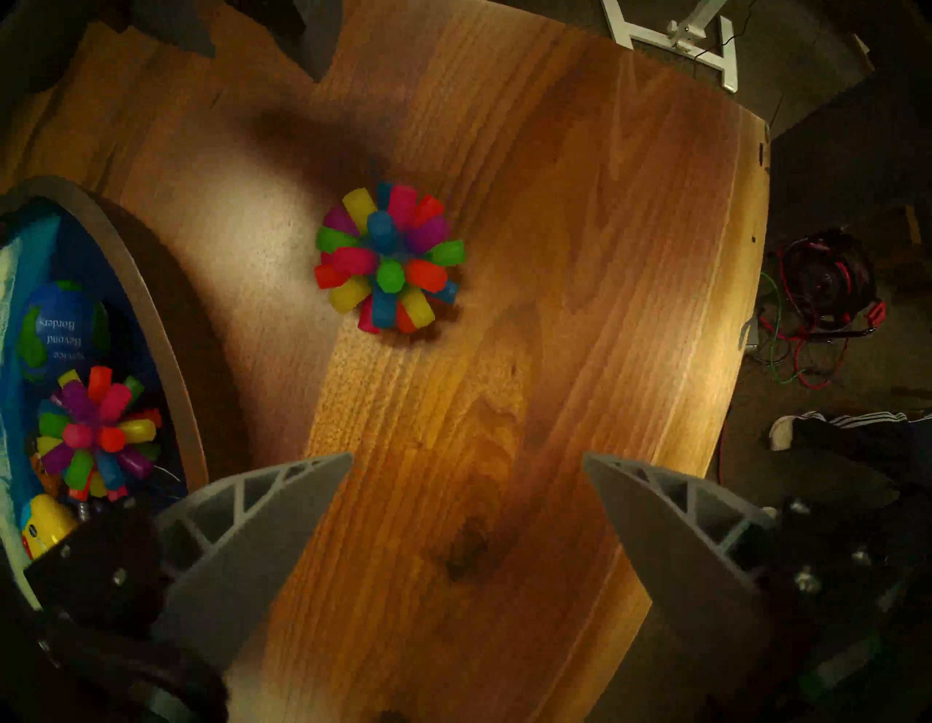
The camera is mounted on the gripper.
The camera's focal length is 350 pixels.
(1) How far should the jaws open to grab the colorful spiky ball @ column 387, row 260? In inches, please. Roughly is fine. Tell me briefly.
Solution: Probably around 3 inches.
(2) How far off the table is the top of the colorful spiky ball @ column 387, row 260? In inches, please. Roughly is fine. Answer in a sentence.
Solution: It reaches 3 inches.
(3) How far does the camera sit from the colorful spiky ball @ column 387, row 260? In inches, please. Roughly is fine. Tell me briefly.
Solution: 6 inches from the camera.
